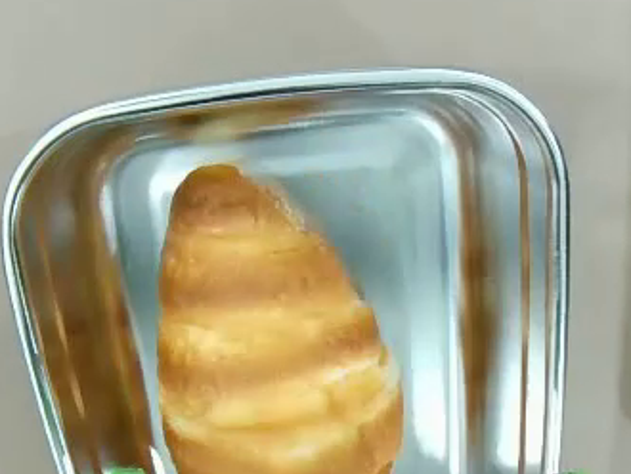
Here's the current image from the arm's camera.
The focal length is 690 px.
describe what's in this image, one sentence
A golden-brown, ridged bread roll sits in a shiny metal container with rounded corners on a plain greyish surface.
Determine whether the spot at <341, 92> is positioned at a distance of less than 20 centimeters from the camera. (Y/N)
Y
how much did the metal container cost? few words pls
Can't tell from the photo
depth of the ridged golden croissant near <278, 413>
17.1 centimeters
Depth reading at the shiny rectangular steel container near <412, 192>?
20.1 centimeters
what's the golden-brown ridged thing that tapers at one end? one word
Bread
